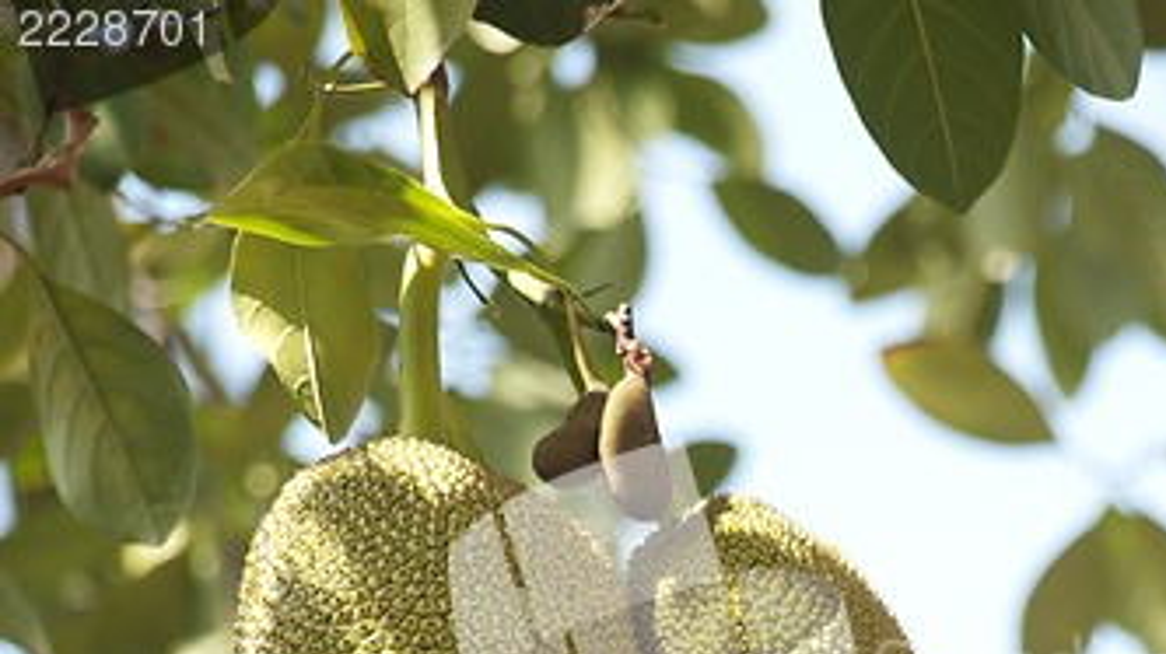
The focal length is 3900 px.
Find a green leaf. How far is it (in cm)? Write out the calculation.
Position in the image: (358, 208)
Edges: (239, 183), (568, 288)
Size in pixels = sqrt((568 - 239)^2 + (288 - 183)^2) = 345 px
True size: about 13.5 cm
Depth = focal length * true size / size in pixels = 3900 * 13.5 / 345 = 152.6 cm
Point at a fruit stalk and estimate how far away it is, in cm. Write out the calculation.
Position in the image: (425, 281)
Edges: (418, 435), (439, 68)
Size in pixels = sqrt((439 - 418)^2 + (435 - 68)^2) = 368 px
True size: about 15.7 cm
Depth = focal length * true size / size in pixels = 3900 * 15.7 / 368 = 166.4 cm
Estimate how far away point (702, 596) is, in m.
1.59
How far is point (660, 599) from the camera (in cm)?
159.8
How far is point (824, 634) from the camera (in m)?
1.59
